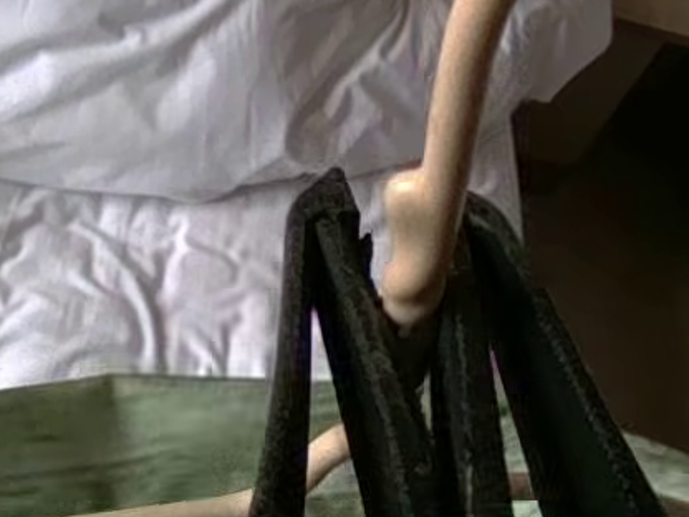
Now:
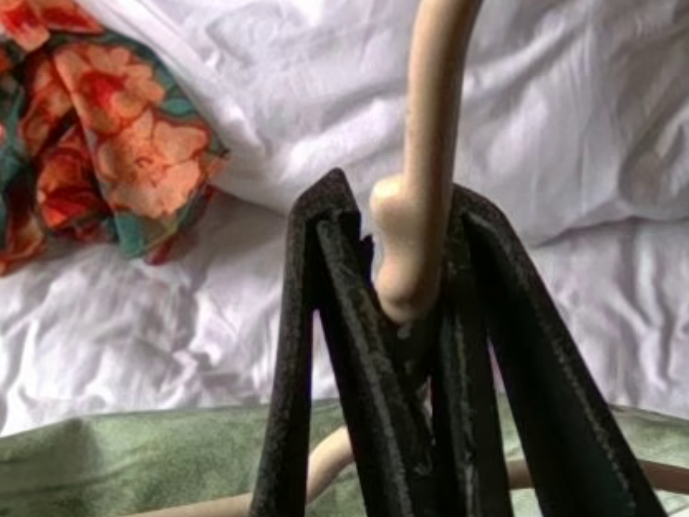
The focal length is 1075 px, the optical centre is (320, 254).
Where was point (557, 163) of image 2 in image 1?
[225, 121]
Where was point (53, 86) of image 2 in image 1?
out of view
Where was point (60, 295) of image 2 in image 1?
out of view
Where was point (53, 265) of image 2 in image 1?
out of view
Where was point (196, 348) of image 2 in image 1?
out of view
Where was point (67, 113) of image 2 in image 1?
out of view
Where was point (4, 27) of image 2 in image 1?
out of view
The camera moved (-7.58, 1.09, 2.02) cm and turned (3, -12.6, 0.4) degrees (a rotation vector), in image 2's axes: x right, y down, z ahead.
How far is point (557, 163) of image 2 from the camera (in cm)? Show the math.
Match in image 1: (225, 121)
Lens distortion: small
With the camera's turn undone = (225, 121) rotated by (-3, 12.6, -0.4) degrees = (462, 177)
Disparity in x = 462 - 557 = -95 px
Pixels from centre = 462 - 320 = 142 px
Depth = (focal length * move right - pixels from centre * move ahead) / disparity = (1075 * (-7.58) - 142 * 2.02) / (-95) = (-8148.5 - 286.84) / (-95) = -8435.34 / (-95) = 88.8 cm
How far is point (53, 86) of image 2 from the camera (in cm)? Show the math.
Match in image 1: out of view, so can't triangulate
Depth by eye ~ 88.6 cm
